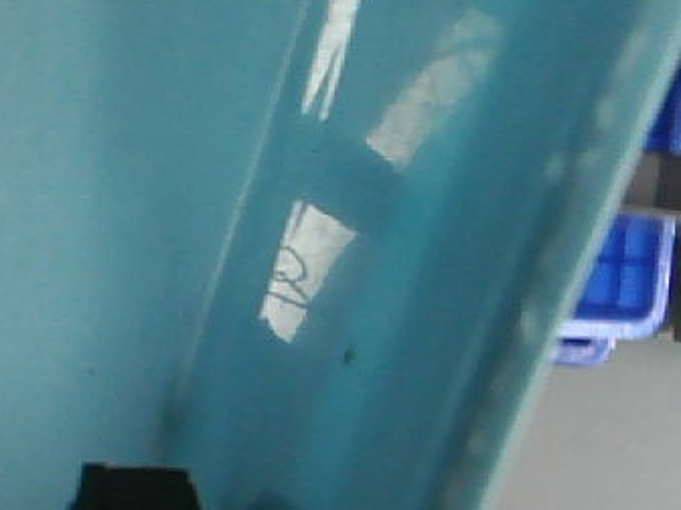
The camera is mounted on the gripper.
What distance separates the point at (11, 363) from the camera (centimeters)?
16.7 cm
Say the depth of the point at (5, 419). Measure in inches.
6.7 in
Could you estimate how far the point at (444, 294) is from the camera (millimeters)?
87 mm
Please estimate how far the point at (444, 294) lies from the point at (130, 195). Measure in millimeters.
90 mm
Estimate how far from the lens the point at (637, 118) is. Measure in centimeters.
7.4 cm
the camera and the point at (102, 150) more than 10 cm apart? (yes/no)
Yes
